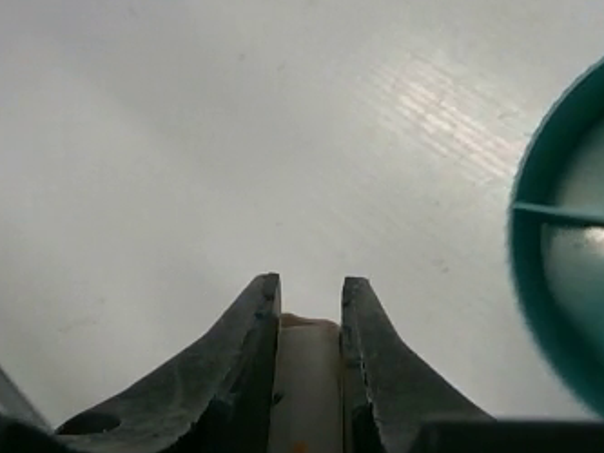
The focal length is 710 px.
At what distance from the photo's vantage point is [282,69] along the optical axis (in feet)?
1.312

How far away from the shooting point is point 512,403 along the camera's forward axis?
13.21 inches

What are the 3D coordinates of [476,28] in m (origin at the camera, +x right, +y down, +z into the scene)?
(0.088, -0.100, 0.351)

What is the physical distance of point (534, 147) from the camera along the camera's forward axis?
0.247m

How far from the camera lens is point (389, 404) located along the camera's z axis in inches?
3.20

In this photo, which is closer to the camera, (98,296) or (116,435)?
(116,435)

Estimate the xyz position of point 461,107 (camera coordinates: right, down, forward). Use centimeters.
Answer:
(8.0, -6.0, 35.2)

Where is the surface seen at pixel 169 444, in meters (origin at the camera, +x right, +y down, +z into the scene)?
(-0.011, 0.019, 0.062)

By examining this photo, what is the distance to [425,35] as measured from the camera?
14.26 inches

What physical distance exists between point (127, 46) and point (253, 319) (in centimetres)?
37.5

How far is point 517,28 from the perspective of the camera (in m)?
0.341

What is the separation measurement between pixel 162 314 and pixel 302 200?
11.3 cm

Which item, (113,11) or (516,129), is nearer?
(516,129)

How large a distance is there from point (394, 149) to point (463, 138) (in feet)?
0.120

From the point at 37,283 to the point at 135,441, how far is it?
17.31 inches

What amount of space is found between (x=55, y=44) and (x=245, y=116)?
16.1cm

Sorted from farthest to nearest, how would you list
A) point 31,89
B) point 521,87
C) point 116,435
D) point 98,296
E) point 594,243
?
point 31,89 > point 98,296 > point 521,87 > point 594,243 > point 116,435

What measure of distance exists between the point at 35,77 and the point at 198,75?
13.3 cm

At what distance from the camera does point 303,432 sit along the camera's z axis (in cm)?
12.0

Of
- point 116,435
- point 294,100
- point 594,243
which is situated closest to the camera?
point 116,435

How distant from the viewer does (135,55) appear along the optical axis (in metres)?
0.448

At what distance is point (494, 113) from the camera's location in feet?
1.130

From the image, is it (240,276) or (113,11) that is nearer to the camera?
(240,276)
